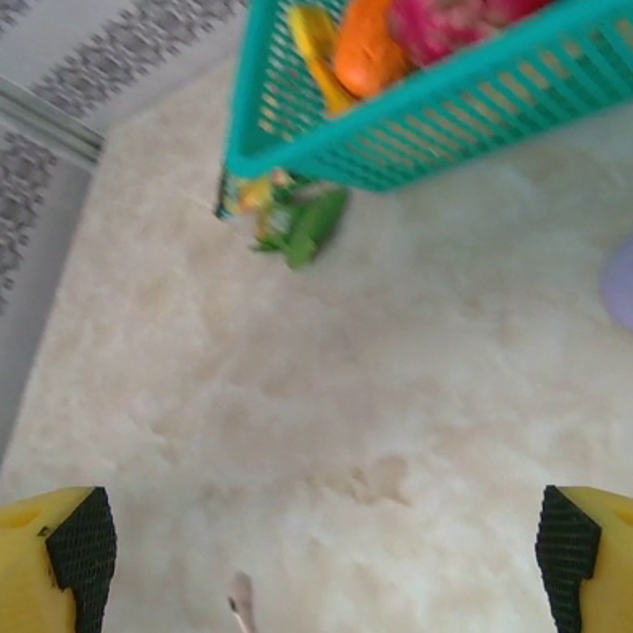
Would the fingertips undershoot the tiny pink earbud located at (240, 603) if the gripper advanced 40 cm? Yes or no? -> no
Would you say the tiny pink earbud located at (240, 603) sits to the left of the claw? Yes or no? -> yes
